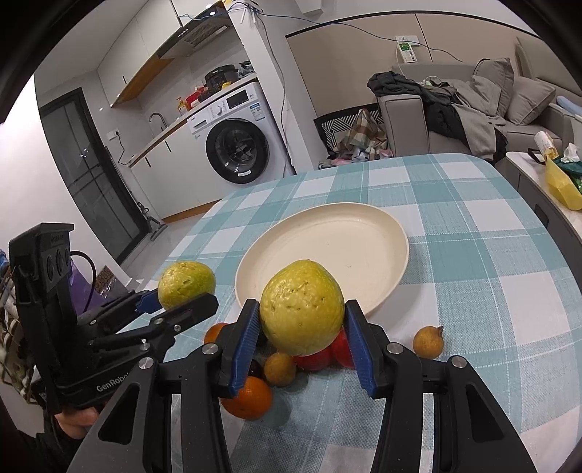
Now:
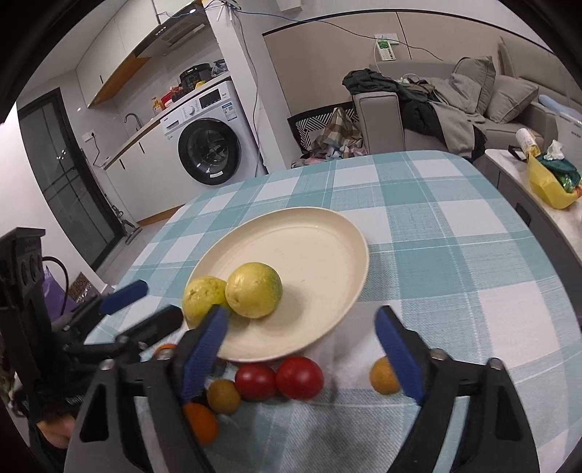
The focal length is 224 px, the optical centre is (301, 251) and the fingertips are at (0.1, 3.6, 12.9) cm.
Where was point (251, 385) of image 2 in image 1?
[308, 358]
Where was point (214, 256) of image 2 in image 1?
[262, 246]
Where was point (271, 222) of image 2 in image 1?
[315, 216]
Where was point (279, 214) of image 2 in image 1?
[322, 209]
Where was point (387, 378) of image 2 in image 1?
[429, 343]
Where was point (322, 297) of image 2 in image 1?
[367, 281]
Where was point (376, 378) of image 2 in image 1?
[419, 344]
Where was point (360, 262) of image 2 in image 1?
[400, 251]
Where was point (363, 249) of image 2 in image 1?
[403, 240]
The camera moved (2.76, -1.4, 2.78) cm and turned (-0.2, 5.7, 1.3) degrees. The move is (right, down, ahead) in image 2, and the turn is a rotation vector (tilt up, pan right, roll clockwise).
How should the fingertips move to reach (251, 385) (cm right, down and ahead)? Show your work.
Match in image 1: (308, 358)
Lens distortion: too large to triangulate
Depth ≈ 13.7 cm
Right of the camera ≈ -3.6 cm
Down from the camera ≈ 9.6 cm
From the fingertips = (right, down, depth) - fingertips = (-3.6, 9.6, 13.7) - (0.1, 3.6, 12.9) = (-3.7, 6.0, 0.8) cm
If I closed now, would that point be between the fingertips? no
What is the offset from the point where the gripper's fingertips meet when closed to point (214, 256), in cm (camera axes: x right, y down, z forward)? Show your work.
Match in image 1: (262, 246)
Lens distortion: too large to triangulate
Depth ≈ 27.6 cm
Right of the camera ≈ -11.3 cm
Down from the camera ≈ 0.6 cm
From the fingertips = (right, down, depth) - fingertips = (-11.3, 0.6, 27.6) - (0.1, 3.6, 12.9) = (-11.4, -3.0, 14.7) cm
If I closed now, would that point be between the fingertips? no
